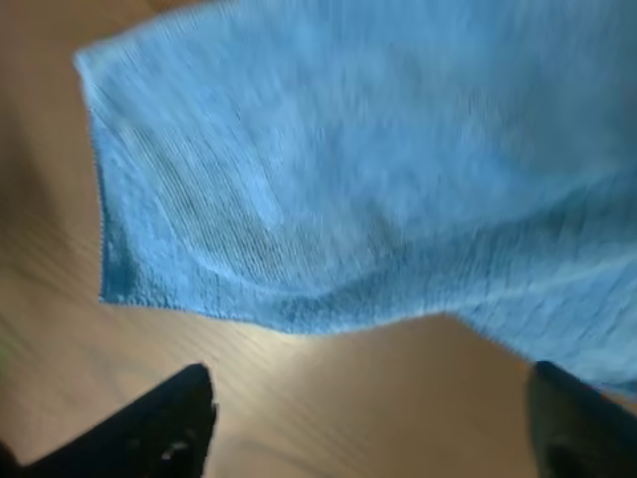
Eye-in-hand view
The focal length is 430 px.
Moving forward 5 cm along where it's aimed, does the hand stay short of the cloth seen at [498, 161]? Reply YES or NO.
YES.
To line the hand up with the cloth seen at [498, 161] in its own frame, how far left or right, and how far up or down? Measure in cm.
5.4 cm to the right, then 2.7 cm up.
